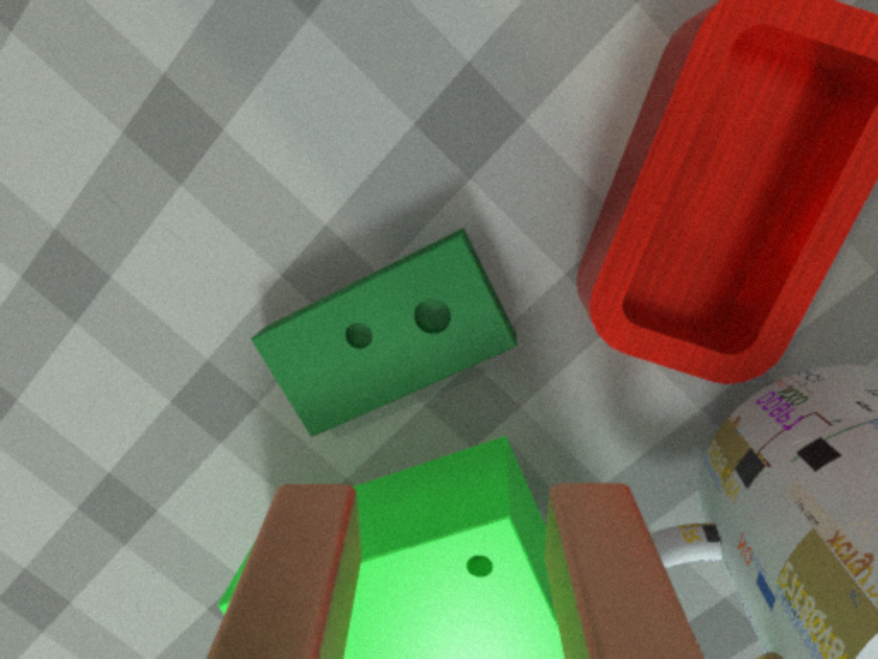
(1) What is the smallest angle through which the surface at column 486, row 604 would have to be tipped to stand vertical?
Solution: 90°
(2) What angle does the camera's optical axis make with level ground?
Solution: 71°
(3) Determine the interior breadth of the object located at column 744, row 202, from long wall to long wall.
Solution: 3.4 centimetres
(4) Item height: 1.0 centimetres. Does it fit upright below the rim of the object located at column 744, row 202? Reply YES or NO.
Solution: YES
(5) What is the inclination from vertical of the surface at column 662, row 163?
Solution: 90°
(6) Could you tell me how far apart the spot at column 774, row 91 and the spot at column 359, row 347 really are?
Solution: 12.5 centimetres
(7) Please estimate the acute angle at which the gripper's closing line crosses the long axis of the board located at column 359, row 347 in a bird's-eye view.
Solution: 26°
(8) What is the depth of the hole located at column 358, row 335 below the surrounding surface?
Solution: 0.4 centimetres
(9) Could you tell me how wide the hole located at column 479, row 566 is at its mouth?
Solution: 0.7 centimetres
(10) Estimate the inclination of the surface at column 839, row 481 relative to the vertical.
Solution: 1°
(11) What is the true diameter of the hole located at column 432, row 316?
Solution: 1.0 centimetres
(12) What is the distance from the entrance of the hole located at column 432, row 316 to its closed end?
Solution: 0.5 centimetres
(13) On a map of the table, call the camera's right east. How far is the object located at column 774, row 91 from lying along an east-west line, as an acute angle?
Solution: 73°
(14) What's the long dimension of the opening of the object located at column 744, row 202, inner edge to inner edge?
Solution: 6.9 centimetres
